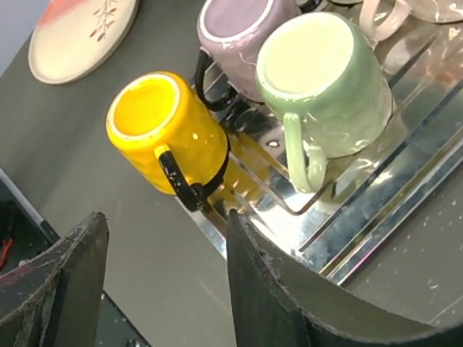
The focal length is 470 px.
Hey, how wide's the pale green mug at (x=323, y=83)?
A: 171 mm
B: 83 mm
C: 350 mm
B: 83 mm
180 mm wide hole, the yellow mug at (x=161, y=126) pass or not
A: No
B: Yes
B: Yes
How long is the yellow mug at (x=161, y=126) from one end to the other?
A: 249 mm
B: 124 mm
B: 124 mm
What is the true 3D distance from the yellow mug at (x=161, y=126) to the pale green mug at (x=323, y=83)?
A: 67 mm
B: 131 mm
B: 131 mm
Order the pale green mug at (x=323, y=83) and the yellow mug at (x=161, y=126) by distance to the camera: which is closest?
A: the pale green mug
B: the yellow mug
A: the pale green mug
